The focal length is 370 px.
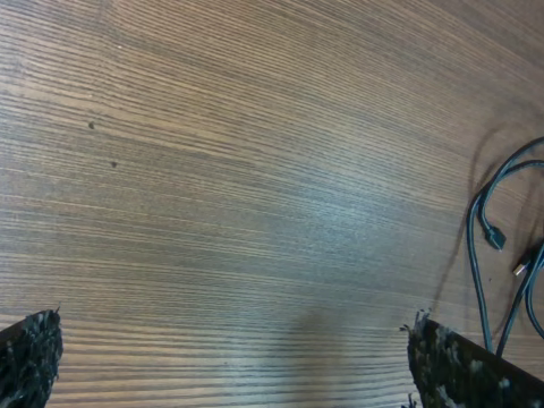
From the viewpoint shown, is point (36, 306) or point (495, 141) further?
point (495, 141)

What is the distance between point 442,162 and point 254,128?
0.600 ft

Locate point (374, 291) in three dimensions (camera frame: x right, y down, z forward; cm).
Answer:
(9.0, 7.8, 33.3)

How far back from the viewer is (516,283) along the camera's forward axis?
42.3 cm

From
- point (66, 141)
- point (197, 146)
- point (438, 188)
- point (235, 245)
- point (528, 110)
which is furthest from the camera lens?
point (528, 110)

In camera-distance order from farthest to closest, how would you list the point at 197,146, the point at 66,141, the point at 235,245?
the point at 235,245
the point at 197,146
the point at 66,141

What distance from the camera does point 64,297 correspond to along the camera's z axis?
0.718 feet

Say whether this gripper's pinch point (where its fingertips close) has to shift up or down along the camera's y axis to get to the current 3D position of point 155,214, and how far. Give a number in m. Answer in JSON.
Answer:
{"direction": "up", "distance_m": 0.027}

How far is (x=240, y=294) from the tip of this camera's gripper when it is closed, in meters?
0.183

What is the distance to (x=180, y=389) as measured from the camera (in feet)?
0.879

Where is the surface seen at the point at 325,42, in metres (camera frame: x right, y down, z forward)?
(0.037, -0.114, 0.262)

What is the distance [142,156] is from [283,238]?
0.393ft

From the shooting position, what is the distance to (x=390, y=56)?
288 millimetres

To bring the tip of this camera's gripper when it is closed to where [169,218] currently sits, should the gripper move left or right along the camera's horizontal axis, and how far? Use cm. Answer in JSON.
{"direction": "left", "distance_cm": 5.9}

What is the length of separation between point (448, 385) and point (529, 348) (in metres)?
0.483

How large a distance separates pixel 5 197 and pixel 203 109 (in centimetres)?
12.7

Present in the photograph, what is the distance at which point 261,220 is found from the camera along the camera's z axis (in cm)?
26.9

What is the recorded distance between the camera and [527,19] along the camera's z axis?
1.131 ft

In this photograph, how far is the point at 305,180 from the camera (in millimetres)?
278

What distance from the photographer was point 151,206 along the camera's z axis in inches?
9.12

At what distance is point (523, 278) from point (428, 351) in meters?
0.412

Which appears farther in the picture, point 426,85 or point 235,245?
point 426,85

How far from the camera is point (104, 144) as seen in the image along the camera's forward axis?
0.695 feet

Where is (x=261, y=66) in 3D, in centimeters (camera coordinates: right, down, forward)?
(-0.8, -9.2, 24.5)

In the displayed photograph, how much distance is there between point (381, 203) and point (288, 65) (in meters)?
0.138

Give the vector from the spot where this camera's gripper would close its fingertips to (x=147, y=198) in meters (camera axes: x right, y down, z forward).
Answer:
(-0.071, -0.037, 0.135)

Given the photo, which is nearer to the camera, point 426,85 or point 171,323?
point 171,323
